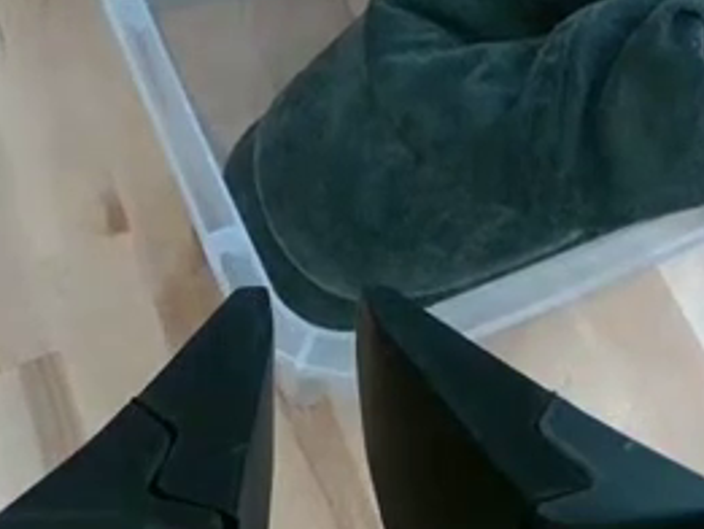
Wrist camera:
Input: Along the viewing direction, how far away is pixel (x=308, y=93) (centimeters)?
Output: 34.1
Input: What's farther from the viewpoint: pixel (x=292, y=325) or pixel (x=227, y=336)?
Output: pixel (x=292, y=325)
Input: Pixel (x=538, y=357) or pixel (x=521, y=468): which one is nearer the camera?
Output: pixel (x=521, y=468)
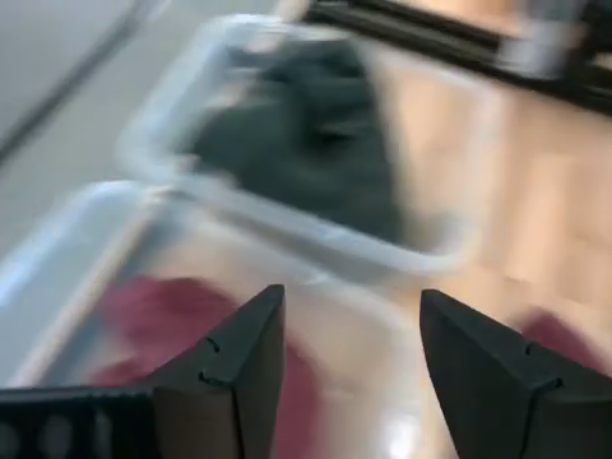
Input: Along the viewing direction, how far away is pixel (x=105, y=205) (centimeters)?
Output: 44.9
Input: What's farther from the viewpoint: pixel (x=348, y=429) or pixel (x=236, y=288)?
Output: pixel (x=236, y=288)
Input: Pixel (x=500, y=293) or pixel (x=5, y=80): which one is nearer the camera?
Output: pixel (x=500, y=293)
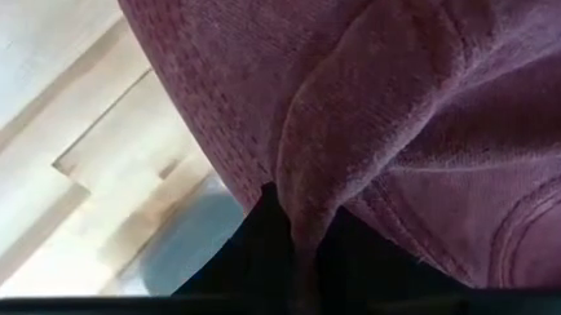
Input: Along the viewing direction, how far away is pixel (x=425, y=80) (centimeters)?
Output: 8.9
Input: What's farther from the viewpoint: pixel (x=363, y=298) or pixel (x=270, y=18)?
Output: pixel (x=270, y=18)
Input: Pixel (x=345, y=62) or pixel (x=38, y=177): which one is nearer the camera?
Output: pixel (x=345, y=62)
